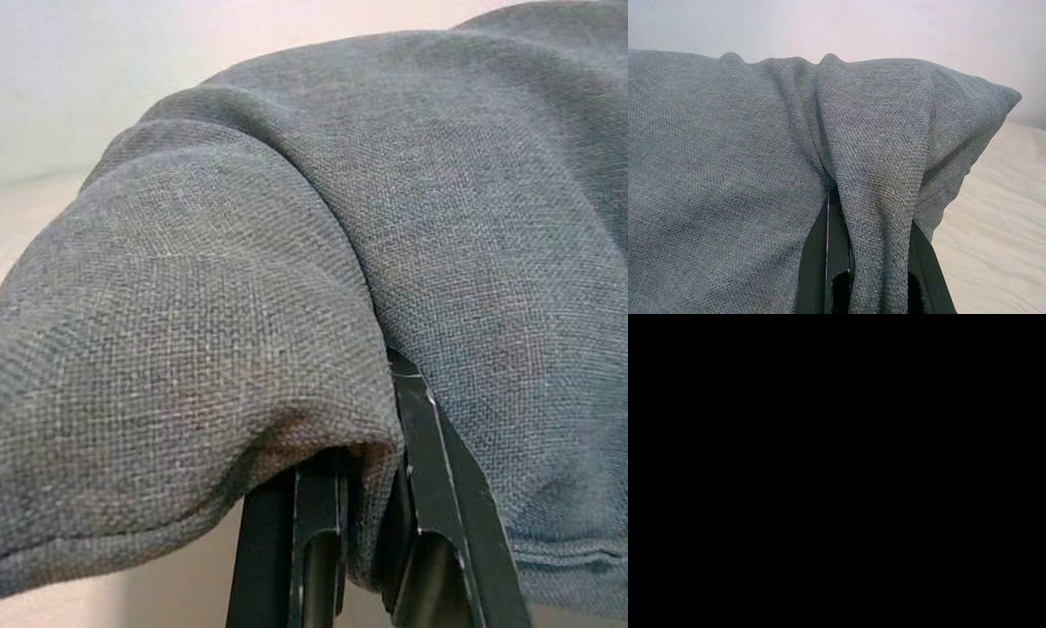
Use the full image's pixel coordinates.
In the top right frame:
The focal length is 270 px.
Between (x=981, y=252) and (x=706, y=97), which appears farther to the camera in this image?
(x=981, y=252)

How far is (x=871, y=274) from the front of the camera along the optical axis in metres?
0.067

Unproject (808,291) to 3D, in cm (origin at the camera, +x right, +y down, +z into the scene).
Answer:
(-0.6, 3.1, 5.9)

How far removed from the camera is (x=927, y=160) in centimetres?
9.3

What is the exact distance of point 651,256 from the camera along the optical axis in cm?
8.4

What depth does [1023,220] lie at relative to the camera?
1.413 feet

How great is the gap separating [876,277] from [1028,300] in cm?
34.5

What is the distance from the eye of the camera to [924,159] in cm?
8.3

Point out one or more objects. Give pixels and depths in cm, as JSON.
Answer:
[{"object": "pillow", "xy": [725, 143], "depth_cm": 10.8}]

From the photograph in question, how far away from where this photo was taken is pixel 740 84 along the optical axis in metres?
0.135

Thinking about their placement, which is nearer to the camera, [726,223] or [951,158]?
[726,223]

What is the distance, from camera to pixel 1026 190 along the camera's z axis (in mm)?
508

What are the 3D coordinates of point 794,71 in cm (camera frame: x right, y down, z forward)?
(-2.1, -4.1, 13.4)

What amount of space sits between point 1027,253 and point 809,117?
0.408 m

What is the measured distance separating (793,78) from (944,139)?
7.6 cm

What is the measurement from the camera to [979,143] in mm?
138

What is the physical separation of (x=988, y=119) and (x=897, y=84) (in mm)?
58

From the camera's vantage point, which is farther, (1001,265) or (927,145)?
(1001,265)
